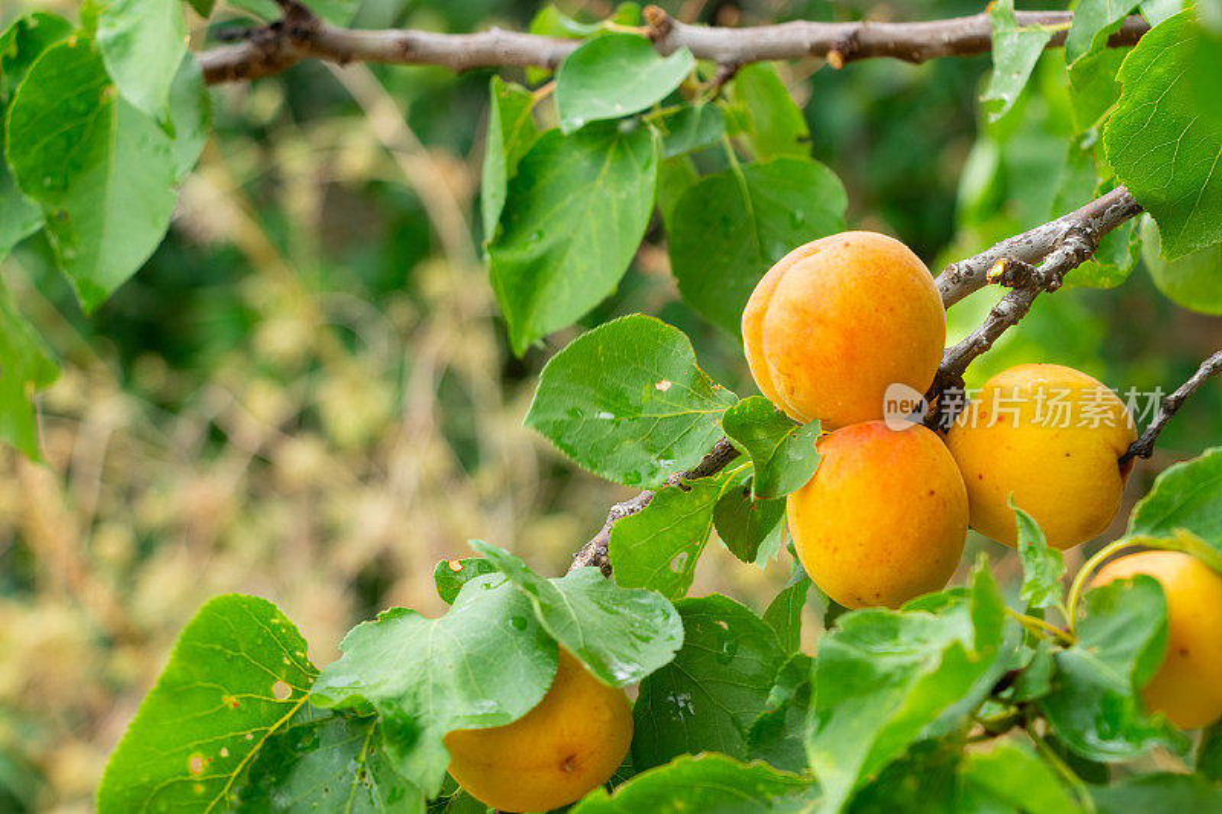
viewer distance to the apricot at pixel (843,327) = 36.7 cm
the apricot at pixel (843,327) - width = 4.6 cm
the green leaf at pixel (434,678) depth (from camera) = 35.1 cm
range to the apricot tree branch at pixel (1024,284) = 38.3 cm
